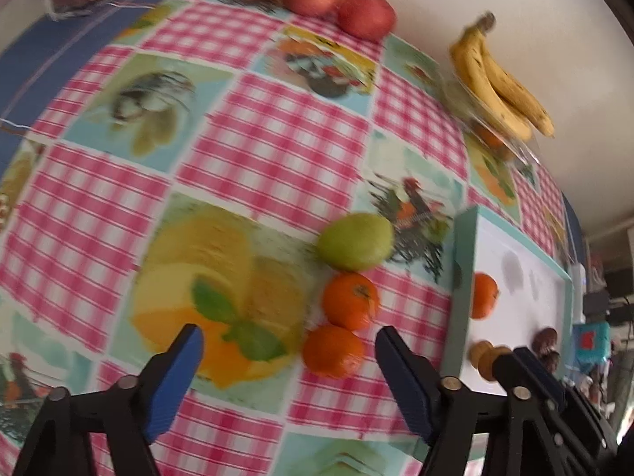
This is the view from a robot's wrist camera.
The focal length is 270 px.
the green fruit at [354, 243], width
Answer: The green fruit at [354, 243] has a width of 0.035 m.
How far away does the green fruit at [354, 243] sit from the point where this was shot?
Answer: The depth at the green fruit at [354, 243] is 0.153 m.
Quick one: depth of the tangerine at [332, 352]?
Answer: The depth of the tangerine at [332, 352] is 0.137 m.
